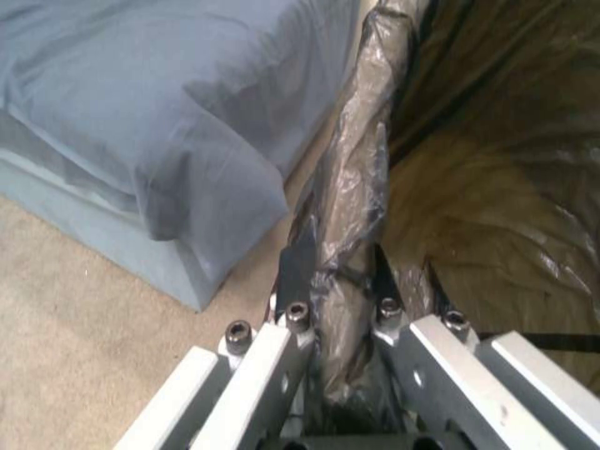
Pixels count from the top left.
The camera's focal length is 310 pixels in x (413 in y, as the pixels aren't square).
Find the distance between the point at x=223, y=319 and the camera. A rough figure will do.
About 52 cm
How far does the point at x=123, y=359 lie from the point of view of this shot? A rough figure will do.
About 49 cm
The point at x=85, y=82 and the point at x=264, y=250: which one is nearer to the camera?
The point at x=85, y=82
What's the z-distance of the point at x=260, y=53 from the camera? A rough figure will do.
About 44 cm
